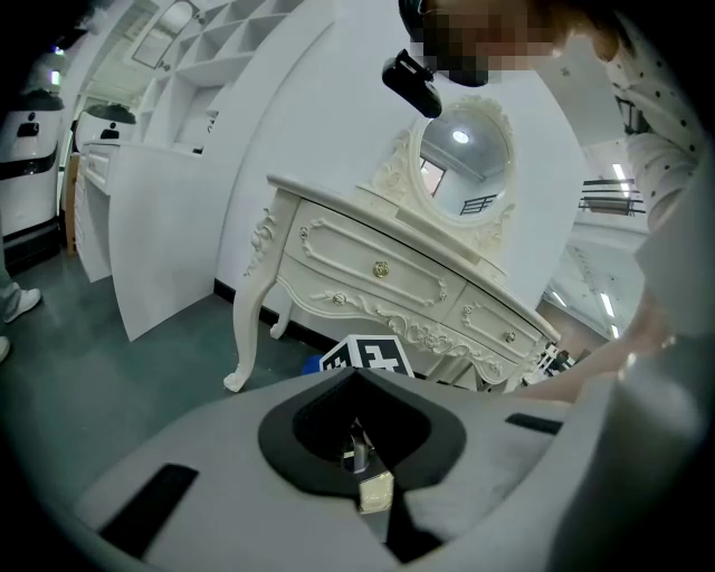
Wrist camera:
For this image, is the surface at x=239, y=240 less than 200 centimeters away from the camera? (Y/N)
Y

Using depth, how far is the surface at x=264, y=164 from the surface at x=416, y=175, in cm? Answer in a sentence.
Measured in 3D, the distance from the surface at x=264, y=164 to the surface at x=416, y=175 is 70.4 centimeters.

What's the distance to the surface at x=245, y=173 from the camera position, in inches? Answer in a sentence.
The camera sees the surface at x=245, y=173 at a depth of 26.3 inches.

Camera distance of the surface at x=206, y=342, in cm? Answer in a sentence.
The surface at x=206, y=342 lies at roughly 62.4 centimeters from the camera.

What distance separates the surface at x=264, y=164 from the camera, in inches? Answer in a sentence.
Looking through the camera, the surface at x=264, y=164 is about 25.7 inches away.

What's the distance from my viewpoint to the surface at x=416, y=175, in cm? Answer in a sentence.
The camera sees the surface at x=416, y=175 at a depth of 59.2 centimeters.

